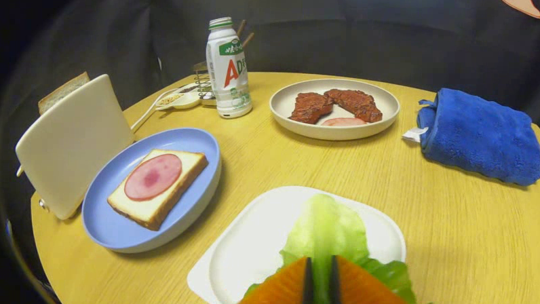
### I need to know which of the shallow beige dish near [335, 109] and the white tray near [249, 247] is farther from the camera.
shallow beige dish

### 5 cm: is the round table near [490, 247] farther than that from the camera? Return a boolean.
true

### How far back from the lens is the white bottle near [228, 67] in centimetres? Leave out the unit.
34.1

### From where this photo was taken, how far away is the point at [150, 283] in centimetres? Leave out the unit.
14.6

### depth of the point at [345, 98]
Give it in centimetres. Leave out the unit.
36.5

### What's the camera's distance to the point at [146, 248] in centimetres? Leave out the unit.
16.1

